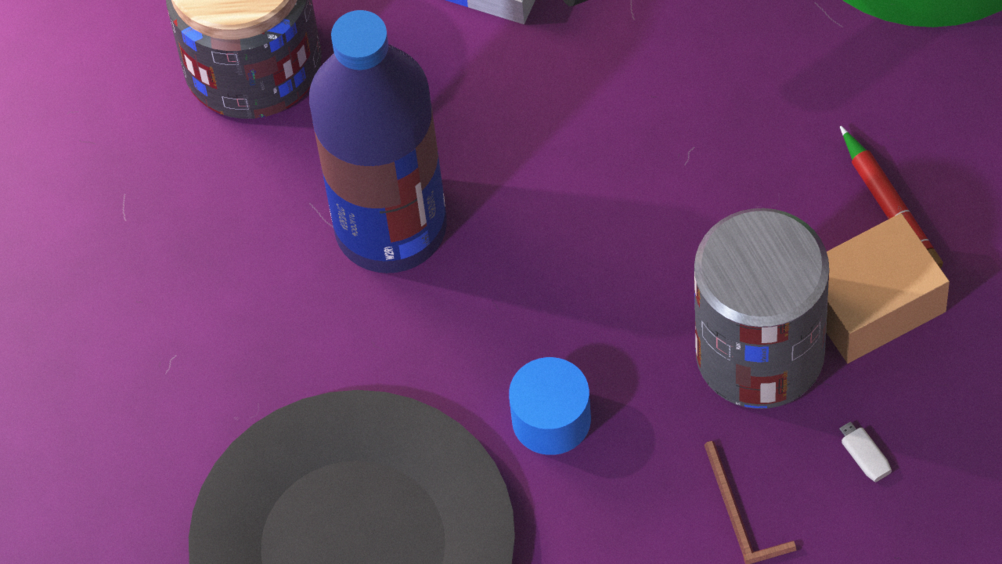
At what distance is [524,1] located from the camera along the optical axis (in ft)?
7.283

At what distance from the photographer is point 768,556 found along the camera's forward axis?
2.060m

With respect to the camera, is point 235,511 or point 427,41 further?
point 427,41

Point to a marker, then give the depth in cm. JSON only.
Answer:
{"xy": [883, 189], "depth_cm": 215.6}

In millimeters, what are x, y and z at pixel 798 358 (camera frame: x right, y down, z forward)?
(166, 43, 2059)

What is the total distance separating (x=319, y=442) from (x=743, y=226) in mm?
274

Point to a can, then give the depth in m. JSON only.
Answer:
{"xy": [761, 307], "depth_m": 2.014}

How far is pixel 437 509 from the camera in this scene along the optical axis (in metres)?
2.084

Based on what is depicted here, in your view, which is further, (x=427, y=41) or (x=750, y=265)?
(x=427, y=41)

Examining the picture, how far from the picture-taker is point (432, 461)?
209.2 cm

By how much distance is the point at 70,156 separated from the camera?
221.1cm

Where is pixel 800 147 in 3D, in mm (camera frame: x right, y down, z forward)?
(177, -80, 2187)

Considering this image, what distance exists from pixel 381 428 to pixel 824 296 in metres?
0.267

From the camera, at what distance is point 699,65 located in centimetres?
221.7

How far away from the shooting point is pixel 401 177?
2069 mm

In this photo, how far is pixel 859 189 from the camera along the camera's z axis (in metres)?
2.171

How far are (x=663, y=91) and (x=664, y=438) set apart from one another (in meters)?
0.230

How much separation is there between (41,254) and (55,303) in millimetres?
35

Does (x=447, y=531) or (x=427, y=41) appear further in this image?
(x=427, y=41)
